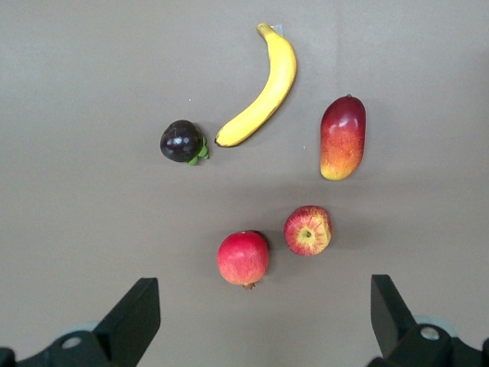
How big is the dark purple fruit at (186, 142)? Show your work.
Real size ≈ 6.4 cm
Edge pixels: (160, 142), (206, 142)
Size in the image = 206 - 160 = 46 px
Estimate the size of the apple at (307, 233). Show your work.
Real size ≈ 6.9 cm
Edge pixels: (307, 206), (307, 255)
Size in the image = 255 - 206 = 49 px
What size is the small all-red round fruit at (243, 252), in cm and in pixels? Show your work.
Real size ≈ 7.8 cm
Edge pixels: (243, 231), (243, 285)
Size in the image = 285 - 231 = 54 px
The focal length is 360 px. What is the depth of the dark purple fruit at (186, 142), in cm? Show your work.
Distance = focal length · real size / size in the image = 360 · 6.4 / 46 = 50.1 cm
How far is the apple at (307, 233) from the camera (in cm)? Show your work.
Distance = focal length · real size / size in the image = 360 · 6.9 / 49 = 50.7 cm
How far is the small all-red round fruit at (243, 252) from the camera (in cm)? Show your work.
Distance = focal length · real size / size in the image = 360 · 7.8 / 54 = 52.0 cm
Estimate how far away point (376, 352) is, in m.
0.580
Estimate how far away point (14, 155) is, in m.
0.588
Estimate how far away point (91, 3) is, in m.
0.545
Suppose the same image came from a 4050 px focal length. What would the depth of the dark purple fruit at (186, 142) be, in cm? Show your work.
Distance = focal length · real size / size in the image = 4050 · 6.4 / 46 = 563.5 cm
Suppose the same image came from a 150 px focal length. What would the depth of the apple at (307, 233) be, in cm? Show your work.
Distance = focal length · real size / size in the image = 150 · 6.9 / 49 = 21.1 cm
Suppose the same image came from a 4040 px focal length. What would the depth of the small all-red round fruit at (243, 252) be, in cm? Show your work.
Distance = focal length · real size / size in the image = 4040 · 7.8 / 54 = 583.6 cm
